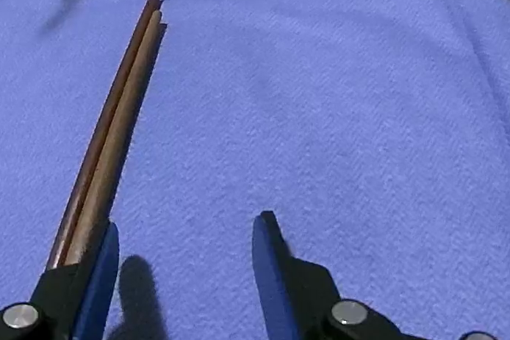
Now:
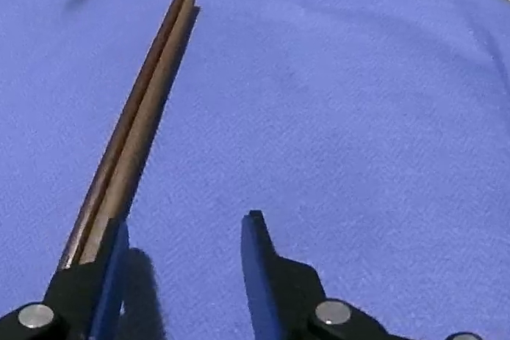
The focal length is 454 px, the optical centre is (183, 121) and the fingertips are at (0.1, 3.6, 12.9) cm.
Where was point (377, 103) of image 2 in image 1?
[354, 106]
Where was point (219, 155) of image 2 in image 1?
[193, 170]
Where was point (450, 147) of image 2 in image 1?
[431, 147]
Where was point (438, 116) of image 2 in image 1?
[418, 115]
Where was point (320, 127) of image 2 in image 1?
[296, 135]
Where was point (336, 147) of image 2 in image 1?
[312, 155]
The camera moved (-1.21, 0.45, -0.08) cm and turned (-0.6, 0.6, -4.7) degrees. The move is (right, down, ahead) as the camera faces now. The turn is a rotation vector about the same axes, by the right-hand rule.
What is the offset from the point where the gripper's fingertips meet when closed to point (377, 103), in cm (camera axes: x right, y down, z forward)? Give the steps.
In image 1: (354, 106)
Lens distortion: too large to triangulate
Estimated depth ≈ 15.3 cm
Right of the camera ≈ 7.0 cm
Down from the camera ≈ -0.7 cm
From the fingertips = (right, down, depth) − fingertips = (7.0, -0.7, 15.3) − (0.1, 3.6, 12.9) = (6.9, -4.3, 2.4) cm
Is that point where the fingertips would close? no
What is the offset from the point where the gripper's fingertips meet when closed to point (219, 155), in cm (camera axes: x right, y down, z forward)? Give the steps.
In image 1: (193, 170)
Lens distortion: small
Corrected for the turn = (193, 170) rotated by (0.6, -0.6, 4.7) degrees = (184, 166)
Shift in x = 184 − 219 = -35 px
Pixels from centre = 184 − 183 = 1 px
Depth = (focal length × move right − pixels from centre × move ahead) / shift = (454 × (-1.21) − 1 × (-0.08)) / (-35) = (-549.34 − (-0.08)) / (-35) = -549.26 / (-35) = 15.7 cm
Right of the camera = (x − centre x) × depth / focal length = (219 − 183) × 15.7 / 454 = 1.2 cm
Down from the camera = (y − centre y) × depth / focal length = (155 − 121) × 15.7 / 454 = 1.2 cm
From the fingertips = (right, down, depth) − fingertips = (1.2, 1.2, 15.7) − (0.1, 3.6, 12.9) = (1.1, -2.4, 2.8) cm
Is that point where the fingertips would close? no
